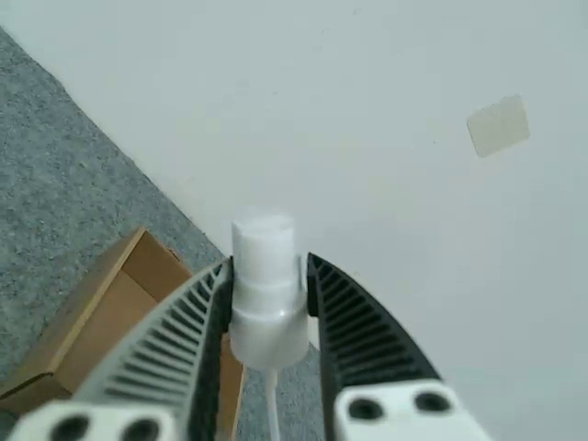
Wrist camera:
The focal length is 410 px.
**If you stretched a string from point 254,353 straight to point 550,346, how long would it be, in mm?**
Just about 718 mm.

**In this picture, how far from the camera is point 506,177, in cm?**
Approximately 55.2 cm.

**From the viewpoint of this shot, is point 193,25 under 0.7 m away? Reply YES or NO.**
YES.

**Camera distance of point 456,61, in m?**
It's roughly 0.491 m from the lens.

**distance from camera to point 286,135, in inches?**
It's roughly 21.1 in from the lens.

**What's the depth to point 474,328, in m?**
Somewhere near 0.657 m.

